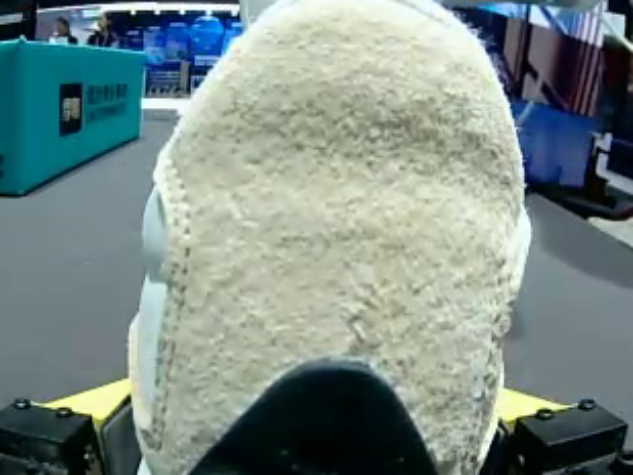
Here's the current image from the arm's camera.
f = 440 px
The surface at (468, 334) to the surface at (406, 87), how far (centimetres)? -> Close to 3.9 centimetres.
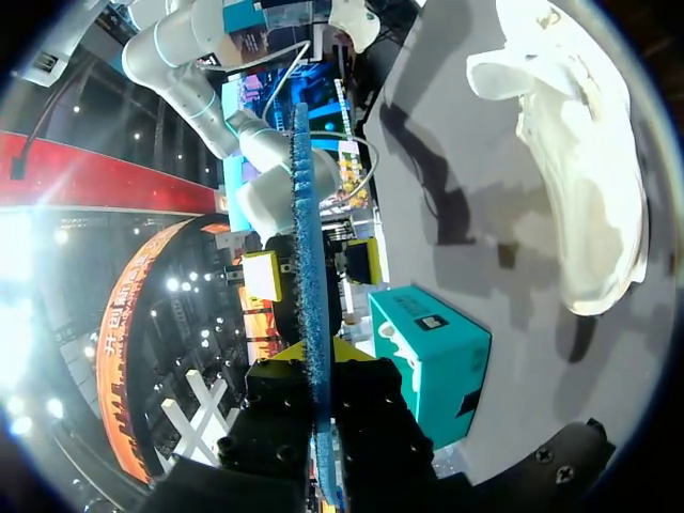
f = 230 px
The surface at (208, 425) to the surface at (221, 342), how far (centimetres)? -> Close to 252.6 centimetres.
